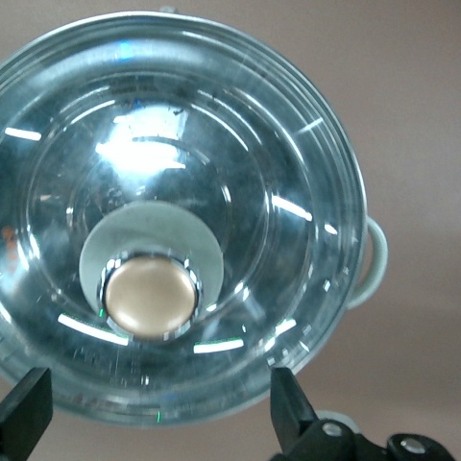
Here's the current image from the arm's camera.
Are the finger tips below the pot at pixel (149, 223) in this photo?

Yes.

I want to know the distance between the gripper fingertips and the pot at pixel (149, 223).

About 6.7 cm.

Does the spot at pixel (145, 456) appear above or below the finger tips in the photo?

Below.

